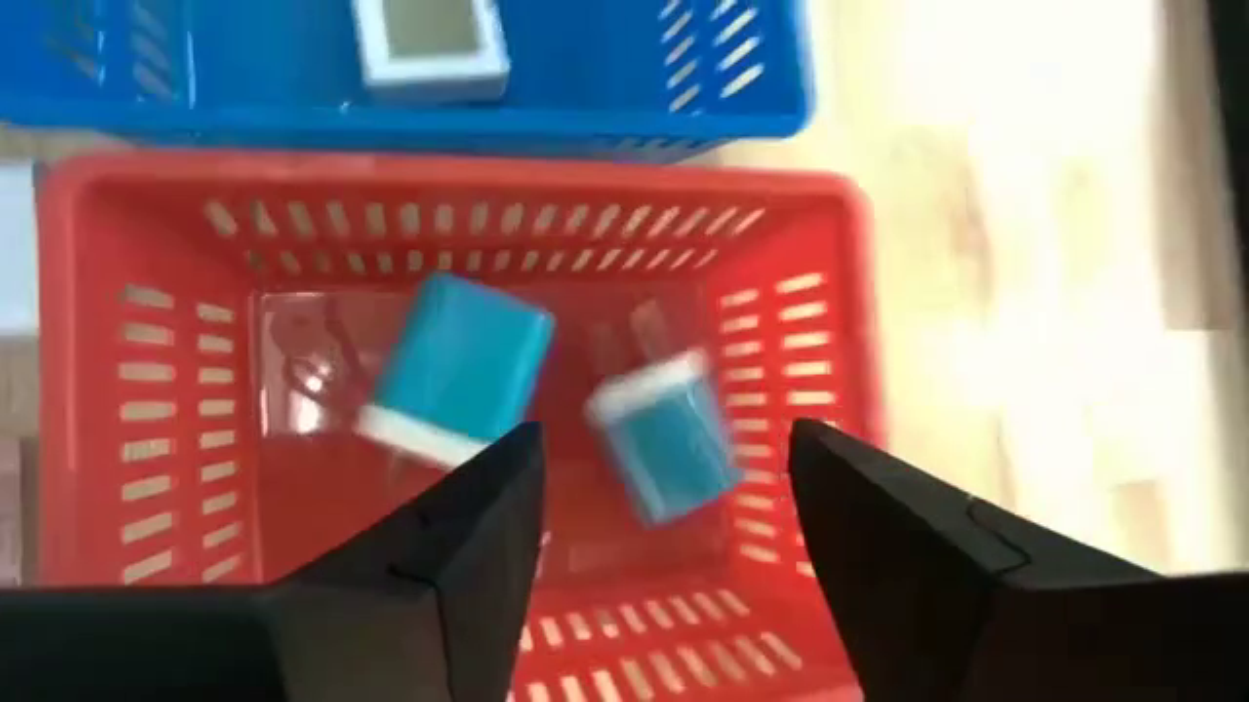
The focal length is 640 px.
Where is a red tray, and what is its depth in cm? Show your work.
Location: (118, 254)
Edges: (43, 421), (880, 436)
Apparent size = √((880 - 43)² + (436 - 421)²) = 837 px
Actual size ≈ 15.3 cm
Depth = focal length × actual size / apparent size = 640 × 15.3 / 837 = 11.7 cm
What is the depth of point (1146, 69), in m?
0.257
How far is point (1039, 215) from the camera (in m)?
0.235
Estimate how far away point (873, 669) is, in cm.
8.1
